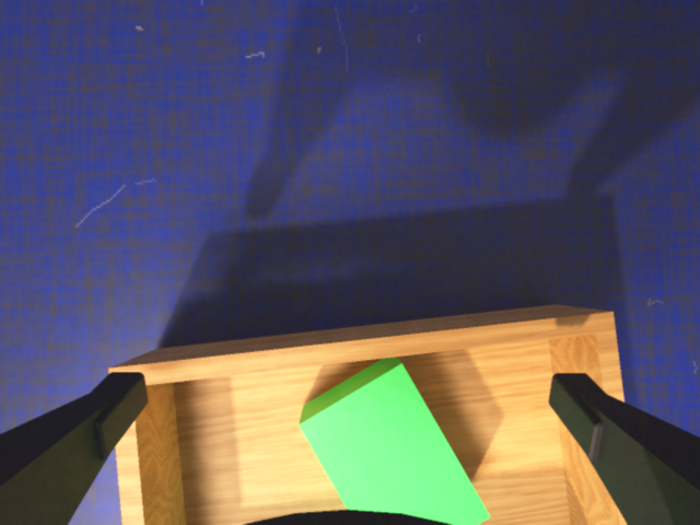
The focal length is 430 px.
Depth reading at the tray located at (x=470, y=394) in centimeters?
16.3
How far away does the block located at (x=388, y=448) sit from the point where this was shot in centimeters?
14.0
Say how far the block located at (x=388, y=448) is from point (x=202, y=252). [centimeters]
9.8
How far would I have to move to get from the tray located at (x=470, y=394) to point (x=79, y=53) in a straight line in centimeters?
19.9
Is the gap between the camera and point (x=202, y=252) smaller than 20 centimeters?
Yes.
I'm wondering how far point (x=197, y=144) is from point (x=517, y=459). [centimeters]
17.2
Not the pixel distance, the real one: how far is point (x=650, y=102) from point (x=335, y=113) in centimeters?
12.7
